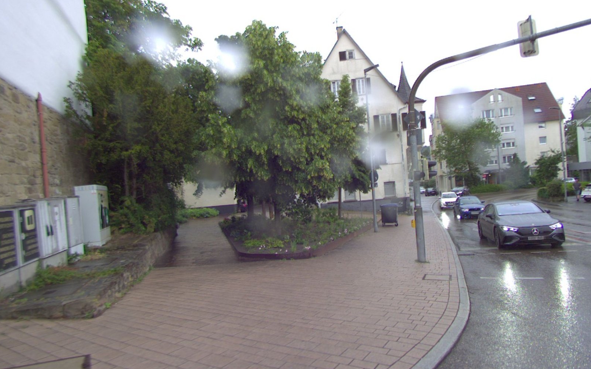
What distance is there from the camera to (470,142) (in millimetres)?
60354

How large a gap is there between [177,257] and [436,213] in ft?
77.2

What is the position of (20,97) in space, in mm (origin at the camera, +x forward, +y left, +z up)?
(8368, 6113, 1856)

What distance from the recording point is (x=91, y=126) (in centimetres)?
1192

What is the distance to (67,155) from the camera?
11165mm

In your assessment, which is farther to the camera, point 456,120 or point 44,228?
point 456,120

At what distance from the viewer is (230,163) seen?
1163 centimetres

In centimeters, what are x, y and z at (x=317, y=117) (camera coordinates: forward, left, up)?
(1392, -85, 242)

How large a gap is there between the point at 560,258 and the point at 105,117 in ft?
46.4

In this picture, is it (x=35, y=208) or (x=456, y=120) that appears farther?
(x=456, y=120)

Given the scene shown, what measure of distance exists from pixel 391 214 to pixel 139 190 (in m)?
14.1

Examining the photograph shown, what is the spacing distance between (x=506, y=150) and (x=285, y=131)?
64.2 metres

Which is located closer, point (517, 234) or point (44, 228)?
point (44, 228)

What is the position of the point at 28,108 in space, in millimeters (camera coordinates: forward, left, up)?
(8792, 6235, 1718)

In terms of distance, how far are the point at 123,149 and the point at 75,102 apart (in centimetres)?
214

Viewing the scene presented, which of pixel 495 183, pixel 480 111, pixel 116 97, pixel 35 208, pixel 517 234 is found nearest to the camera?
pixel 35 208

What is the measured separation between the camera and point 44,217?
711 centimetres

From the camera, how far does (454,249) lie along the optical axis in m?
12.3

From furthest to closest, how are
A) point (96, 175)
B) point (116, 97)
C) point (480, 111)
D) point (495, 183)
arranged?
point (480, 111) → point (495, 183) → point (96, 175) → point (116, 97)

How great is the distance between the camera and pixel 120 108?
11.5 metres

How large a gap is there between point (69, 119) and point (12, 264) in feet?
23.2

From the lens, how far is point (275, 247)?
449 inches

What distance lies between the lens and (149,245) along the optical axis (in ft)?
32.9
